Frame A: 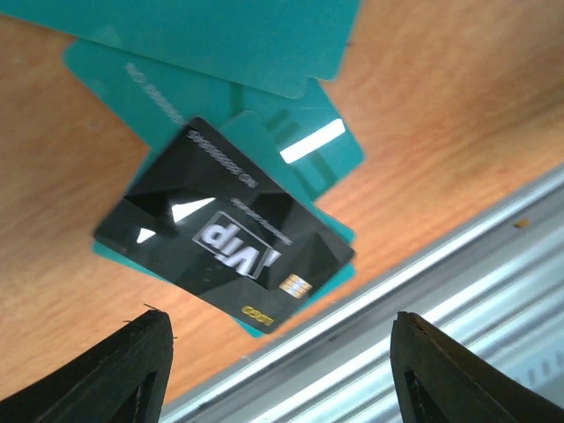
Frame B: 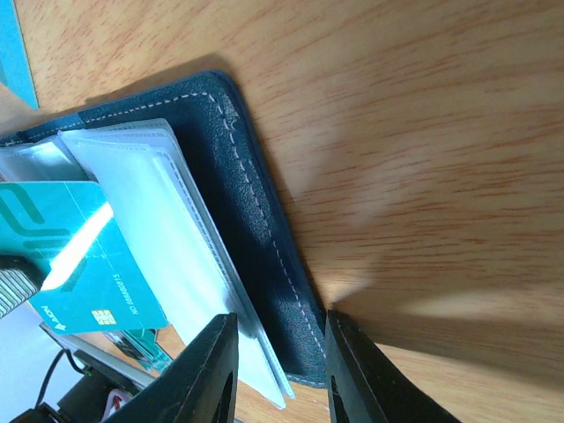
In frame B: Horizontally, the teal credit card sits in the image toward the left.
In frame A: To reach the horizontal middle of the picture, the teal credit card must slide right.
